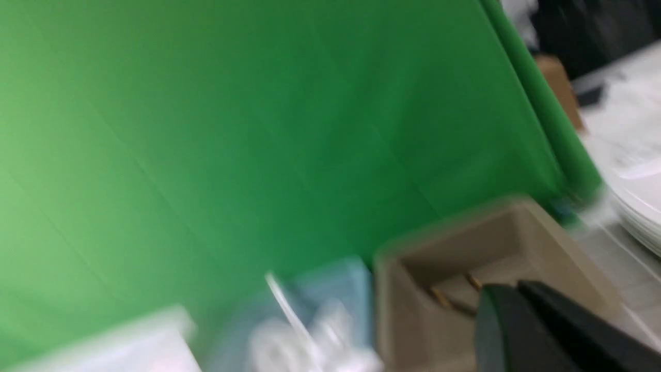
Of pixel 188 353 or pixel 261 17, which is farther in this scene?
pixel 188 353

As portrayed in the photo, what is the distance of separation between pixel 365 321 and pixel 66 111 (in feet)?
1.58

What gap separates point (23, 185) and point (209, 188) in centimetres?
27.0

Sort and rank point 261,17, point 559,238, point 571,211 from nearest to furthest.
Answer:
point 559,238, point 261,17, point 571,211

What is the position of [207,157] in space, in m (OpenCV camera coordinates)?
(-0.183, -0.052, 0.649)

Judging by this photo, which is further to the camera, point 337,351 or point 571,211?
point 571,211

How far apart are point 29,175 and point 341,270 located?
1.539 feet

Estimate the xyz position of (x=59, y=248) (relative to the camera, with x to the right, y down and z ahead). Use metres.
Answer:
(-0.426, 0.081, 0.716)

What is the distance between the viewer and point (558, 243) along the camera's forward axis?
19.47 inches

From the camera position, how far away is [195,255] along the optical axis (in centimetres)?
71.6

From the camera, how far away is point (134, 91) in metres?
0.62

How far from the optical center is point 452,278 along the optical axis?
0.67 metres

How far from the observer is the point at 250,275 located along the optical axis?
28.73 inches

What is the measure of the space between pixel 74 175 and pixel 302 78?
357mm

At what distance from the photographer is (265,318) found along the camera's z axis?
70.8 cm

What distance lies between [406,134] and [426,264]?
193 mm

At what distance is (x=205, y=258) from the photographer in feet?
2.35

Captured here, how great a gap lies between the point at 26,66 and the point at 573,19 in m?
1.24

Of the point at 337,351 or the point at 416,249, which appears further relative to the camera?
the point at 416,249

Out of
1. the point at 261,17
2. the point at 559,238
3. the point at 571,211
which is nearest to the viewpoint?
the point at 559,238

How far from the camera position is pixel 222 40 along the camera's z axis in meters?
0.59

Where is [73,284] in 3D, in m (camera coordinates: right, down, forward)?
(-0.420, 0.142, 0.742)

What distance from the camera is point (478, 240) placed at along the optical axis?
665 mm
